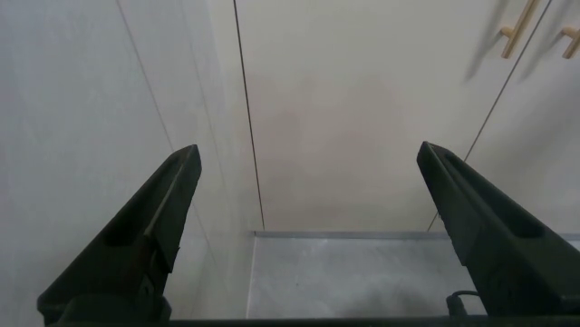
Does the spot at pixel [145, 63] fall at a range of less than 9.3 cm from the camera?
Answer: Nope
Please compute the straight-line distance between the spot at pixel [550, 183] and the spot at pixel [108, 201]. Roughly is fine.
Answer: 78 cm
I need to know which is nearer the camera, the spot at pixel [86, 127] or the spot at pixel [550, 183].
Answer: The spot at pixel [86, 127]
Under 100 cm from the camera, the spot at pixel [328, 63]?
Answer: Yep
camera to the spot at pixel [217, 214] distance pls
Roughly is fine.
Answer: 42 cm
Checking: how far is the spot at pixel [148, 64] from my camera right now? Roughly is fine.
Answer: 21 cm
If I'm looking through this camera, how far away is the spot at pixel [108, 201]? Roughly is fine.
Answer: 17 cm
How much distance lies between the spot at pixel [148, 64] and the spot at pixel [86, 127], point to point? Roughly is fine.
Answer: 8 cm
